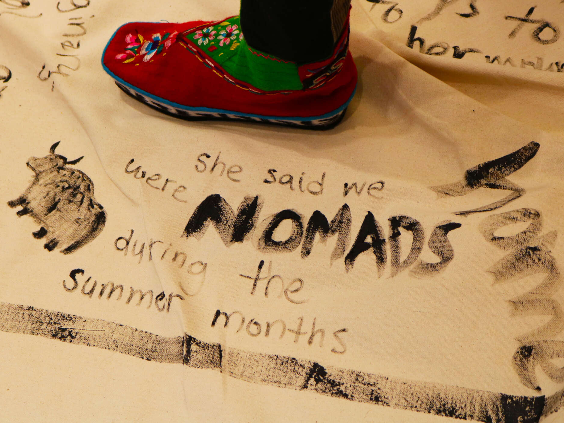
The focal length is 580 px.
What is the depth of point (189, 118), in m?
0.60
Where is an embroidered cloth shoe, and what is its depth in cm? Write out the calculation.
Pixel: (227, 75)
Opposite edges: (102, 55), (353, 94)
Size in the image = √((353 − 102)² + (94 − 55)²) = 254 px
Physical size ≈ 25.0 cm
Depth = focal length × physical size ÷ size in the image = 580 × 25.0 ÷ 254 = 57.1 cm
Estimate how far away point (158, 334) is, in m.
0.48
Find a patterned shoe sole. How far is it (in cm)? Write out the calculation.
Pixel: (235, 116)
Opposite edges: (115, 83), (336, 125)
Size in the image = √((336 − 115)² + (125 − 83)²) = 225 px
Physical size ≈ 22.5 cm
Depth = focal length × physical size ÷ size in the image = 580 × 22.5 ÷ 225 = 58.0 cm
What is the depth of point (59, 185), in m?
0.56
